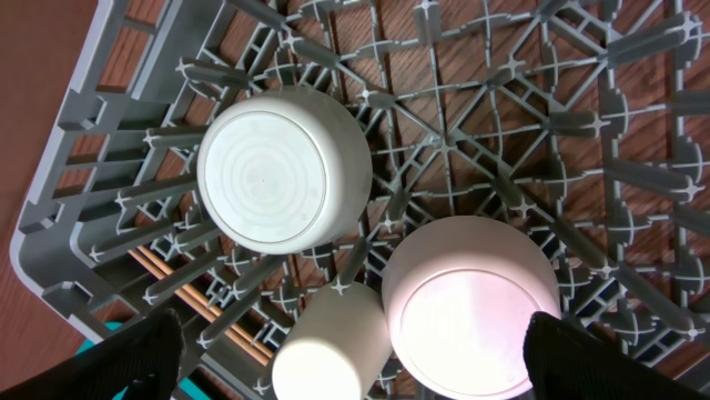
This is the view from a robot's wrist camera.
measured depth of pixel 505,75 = 186 millimetres
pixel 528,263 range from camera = 209 millimetres
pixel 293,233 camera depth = 223 millimetres
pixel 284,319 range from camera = 337 millimetres
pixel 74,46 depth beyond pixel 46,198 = 70 millimetres
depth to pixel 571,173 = 260 millimetres
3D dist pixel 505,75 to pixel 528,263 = 107 millimetres
